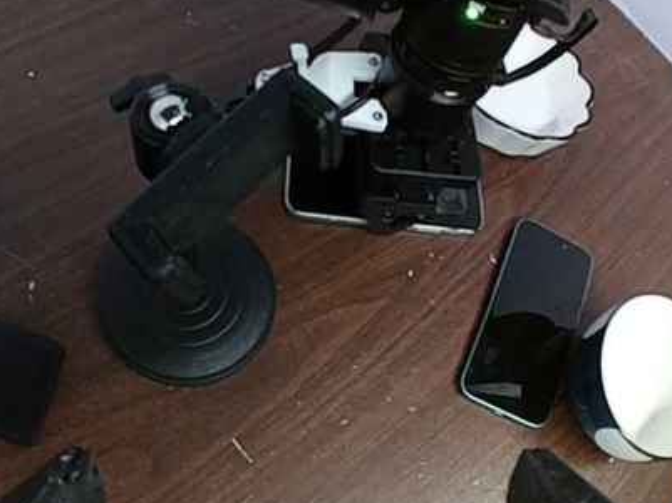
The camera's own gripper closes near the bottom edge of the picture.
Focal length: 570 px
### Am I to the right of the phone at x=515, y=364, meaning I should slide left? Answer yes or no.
no

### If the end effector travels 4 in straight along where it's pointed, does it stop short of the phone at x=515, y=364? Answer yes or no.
yes

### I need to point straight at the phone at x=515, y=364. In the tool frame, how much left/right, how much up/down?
right 5.6 in and down 6.5 in

